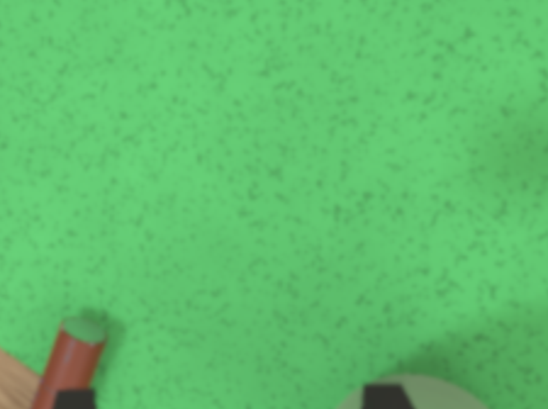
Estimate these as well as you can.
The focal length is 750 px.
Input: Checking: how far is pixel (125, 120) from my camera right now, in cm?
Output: That's 26.5 centimeters.
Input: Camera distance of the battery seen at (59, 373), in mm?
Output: Maybe 266 millimeters.
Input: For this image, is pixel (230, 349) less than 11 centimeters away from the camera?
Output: No
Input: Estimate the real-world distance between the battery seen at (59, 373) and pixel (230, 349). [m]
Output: About 0.062 meters apart.
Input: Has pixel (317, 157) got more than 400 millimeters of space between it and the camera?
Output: No
